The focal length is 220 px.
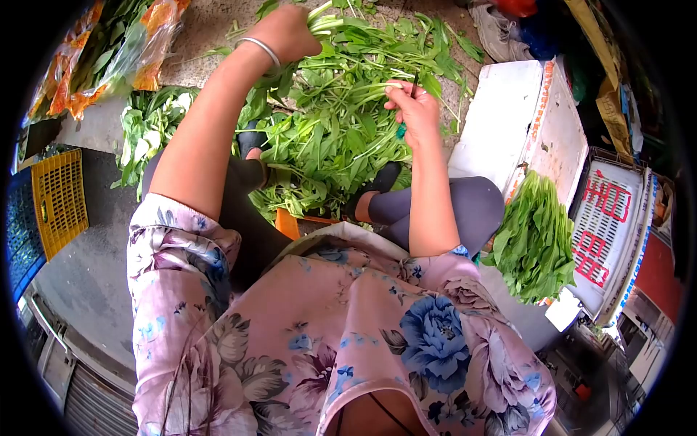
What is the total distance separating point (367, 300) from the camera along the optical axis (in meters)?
0.210

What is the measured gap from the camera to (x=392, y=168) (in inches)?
25.67

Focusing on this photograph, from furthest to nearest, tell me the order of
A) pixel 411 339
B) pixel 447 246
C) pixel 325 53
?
pixel 325 53, pixel 447 246, pixel 411 339

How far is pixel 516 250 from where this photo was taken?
34.0 cm

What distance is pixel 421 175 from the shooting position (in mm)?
319

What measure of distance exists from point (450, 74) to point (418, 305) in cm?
64.2

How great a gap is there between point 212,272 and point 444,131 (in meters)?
0.624

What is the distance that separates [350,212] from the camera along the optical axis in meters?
0.704

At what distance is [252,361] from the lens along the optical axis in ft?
0.431

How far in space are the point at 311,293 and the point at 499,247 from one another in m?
0.345

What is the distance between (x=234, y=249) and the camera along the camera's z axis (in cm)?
24.6

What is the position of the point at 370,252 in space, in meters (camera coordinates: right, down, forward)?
(0.040, 0.045, 0.420)

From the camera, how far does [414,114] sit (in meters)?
0.280

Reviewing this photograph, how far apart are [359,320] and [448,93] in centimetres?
65.4

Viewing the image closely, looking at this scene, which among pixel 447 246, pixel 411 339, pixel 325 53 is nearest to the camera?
pixel 411 339

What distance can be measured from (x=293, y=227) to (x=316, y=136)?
0.259m

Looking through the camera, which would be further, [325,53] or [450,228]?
[325,53]

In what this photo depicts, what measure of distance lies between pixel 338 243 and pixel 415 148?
0.733 ft

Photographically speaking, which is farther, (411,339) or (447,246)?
(447,246)

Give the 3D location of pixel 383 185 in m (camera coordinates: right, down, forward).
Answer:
(0.101, -0.126, 0.655)

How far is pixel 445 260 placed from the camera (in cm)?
29.5

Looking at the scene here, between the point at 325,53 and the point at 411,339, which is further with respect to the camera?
the point at 325,53

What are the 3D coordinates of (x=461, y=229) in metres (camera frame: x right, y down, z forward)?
(0.209, 0.002, 0.382)
